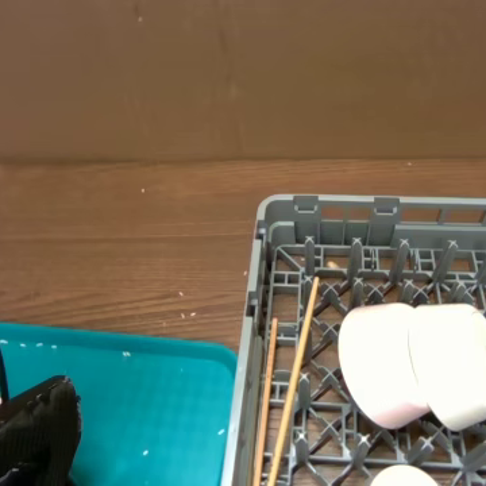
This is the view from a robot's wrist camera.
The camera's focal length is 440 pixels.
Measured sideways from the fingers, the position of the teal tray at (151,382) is 15.3 centimetres to the left.
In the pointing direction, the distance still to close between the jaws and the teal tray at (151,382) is 31.1 centimetres.
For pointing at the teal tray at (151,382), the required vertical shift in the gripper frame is down.
